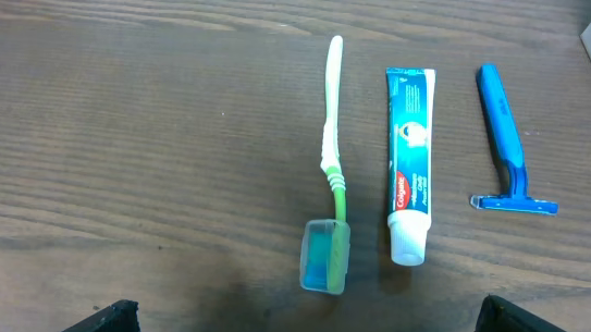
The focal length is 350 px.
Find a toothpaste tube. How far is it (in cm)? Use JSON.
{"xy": [410, 82], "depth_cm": 23.3}
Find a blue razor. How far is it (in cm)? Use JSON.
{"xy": [514, 201], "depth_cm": 19.3}
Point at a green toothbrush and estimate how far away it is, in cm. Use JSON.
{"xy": [328, 233], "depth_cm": 18.2}
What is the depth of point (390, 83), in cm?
23.8
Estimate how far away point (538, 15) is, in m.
0.281
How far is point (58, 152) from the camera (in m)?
0.225
